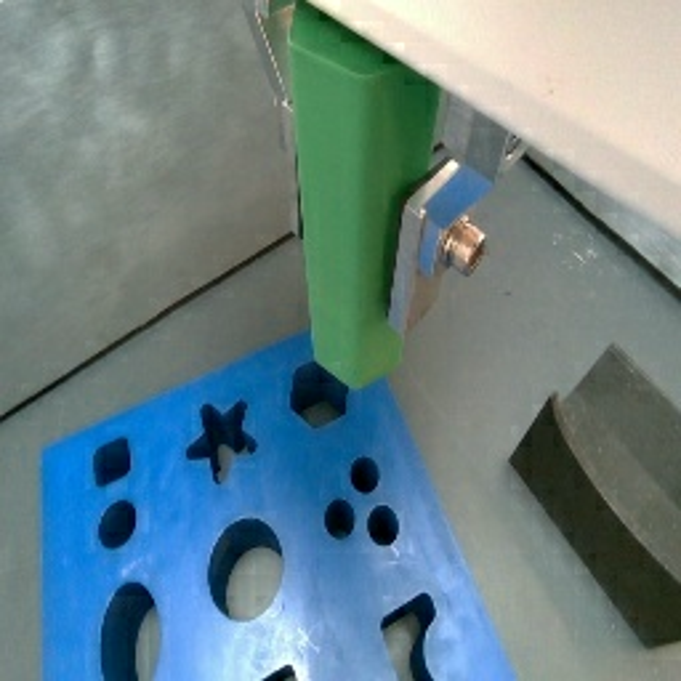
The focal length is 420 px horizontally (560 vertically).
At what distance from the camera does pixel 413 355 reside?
1.189 feet

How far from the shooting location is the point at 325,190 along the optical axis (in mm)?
121

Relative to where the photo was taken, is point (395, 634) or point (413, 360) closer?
point (395, 634)

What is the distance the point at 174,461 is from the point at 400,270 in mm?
200

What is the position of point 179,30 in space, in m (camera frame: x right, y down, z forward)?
(-0.132, -0.202, 0.356)

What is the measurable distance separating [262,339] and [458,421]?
0.17 meters

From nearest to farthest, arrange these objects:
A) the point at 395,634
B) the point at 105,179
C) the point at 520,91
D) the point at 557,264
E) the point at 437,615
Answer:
the point at 520,91 → the point at 437,615 → the point at 395,634 → the point at 105,179 → the point at 557,264

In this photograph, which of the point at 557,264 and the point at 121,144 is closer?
the point at 121,144

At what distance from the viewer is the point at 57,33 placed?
32.0 centimetres

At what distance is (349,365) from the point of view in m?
0.16

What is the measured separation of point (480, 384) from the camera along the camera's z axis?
0.35 meters

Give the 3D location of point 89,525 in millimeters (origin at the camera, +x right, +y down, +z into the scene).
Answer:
(-148, 83, 250)

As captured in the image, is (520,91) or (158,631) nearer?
(520,91)

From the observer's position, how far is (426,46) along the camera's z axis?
7.6 cm

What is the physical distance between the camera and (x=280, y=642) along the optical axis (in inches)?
8.80

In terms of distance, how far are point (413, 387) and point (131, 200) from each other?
0.27 metres

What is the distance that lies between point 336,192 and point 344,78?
0.03m

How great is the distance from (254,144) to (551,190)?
0.32 meters

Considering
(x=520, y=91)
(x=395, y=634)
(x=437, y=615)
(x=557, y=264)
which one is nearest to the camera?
(x=520, y=91)

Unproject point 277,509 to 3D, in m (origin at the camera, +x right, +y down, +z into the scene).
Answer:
(-0.033, 0.076, 0.255)

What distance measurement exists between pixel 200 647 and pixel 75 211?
27.3 cm

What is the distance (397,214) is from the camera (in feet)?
0.41

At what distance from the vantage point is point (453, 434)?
331mm
